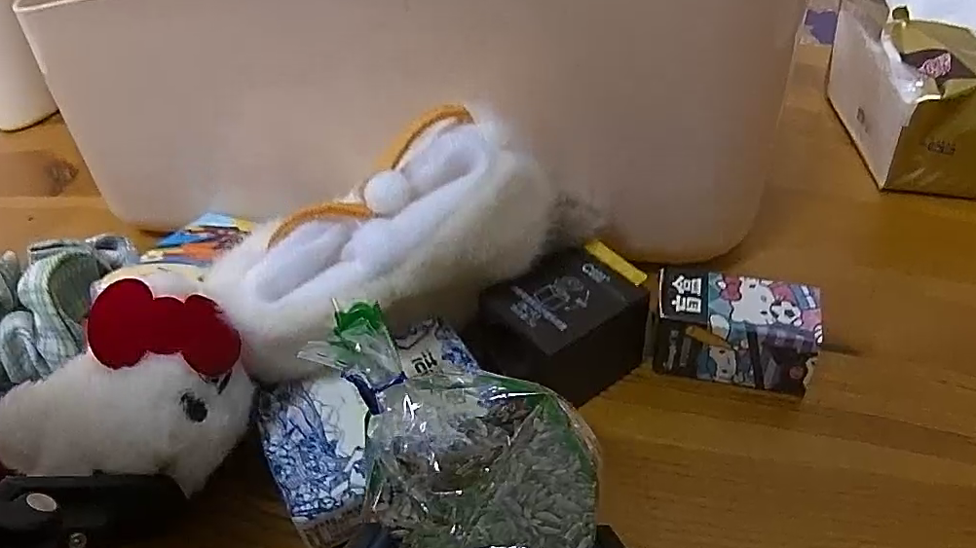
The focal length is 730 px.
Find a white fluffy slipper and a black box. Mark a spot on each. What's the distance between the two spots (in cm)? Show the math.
White fluffy slipper: pixel (459, 210), depth ≈ 17.6 cm
Black box: pixel (568, 329), depth ≈ 19.4 cm
Gap in the image plane ≈ 4.0 cm
Depth gap = 19.4 - 17.6 = 1.8 cm
Distance = sqrt(gap in the image plane^2 + depth gap^2) = sqrt(4.0^2 + 1.8^2) = 4.4 cm
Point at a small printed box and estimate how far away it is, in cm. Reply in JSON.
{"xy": [730, 329], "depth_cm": 20.3}
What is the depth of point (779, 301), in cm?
20.8
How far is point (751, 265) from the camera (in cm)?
25.5
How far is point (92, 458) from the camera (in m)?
0.16
